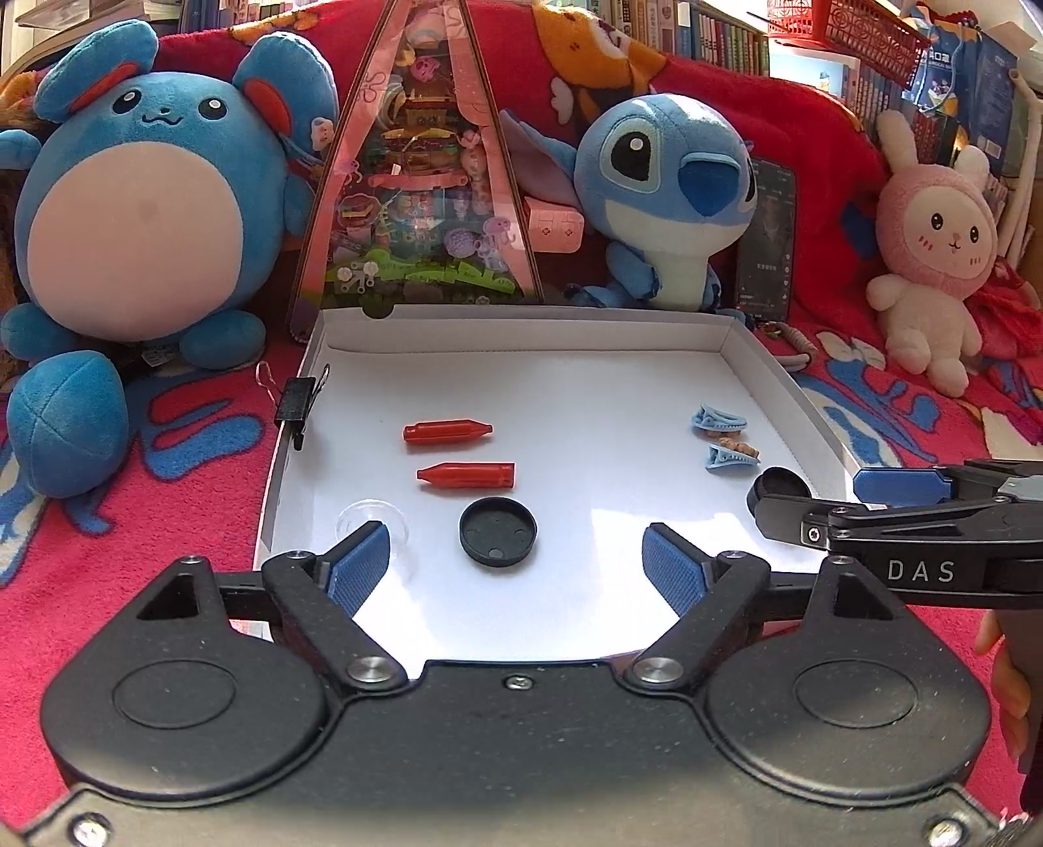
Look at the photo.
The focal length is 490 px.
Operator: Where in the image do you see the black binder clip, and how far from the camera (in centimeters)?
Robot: (297, 399), 21.4cm
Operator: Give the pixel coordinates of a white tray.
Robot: (587, 378)
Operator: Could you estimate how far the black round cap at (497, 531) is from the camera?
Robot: approx. 21.1cm
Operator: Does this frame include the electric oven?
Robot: no
